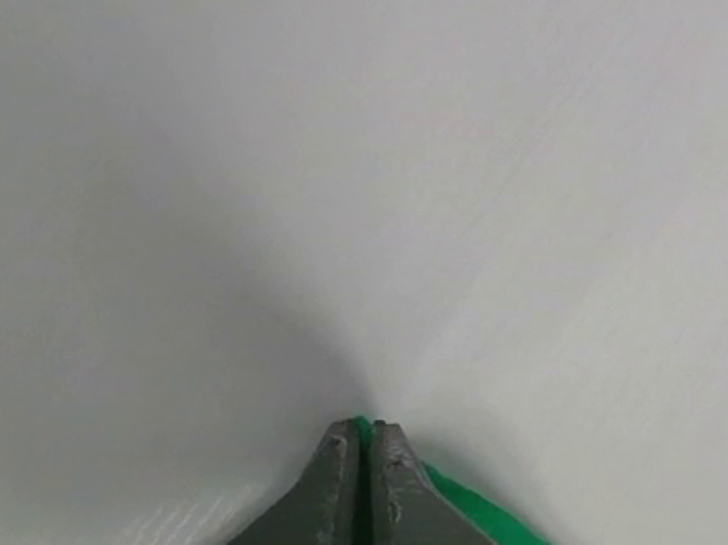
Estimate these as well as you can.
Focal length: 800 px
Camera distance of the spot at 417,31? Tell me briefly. The estimated depth of the spot at 417,31 from the camera is 15.4 cm.
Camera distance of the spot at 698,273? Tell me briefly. The estimated depth of the spot at 698,273 from the camera is 18.1 cm.
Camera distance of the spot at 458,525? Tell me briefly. The estimated depth of the spot at 458,525 from the camera is 9.4 cm.
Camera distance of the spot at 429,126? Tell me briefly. The estimated depth of the spot at 429,126 from the camera is 15.6 cm.
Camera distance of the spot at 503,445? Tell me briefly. The estimated depth of the spot at 503,445 from the camera is 16.6 cm.
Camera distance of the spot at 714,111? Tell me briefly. The estimated depth of the spot at 714,111 from the camera is 17.9 cm.
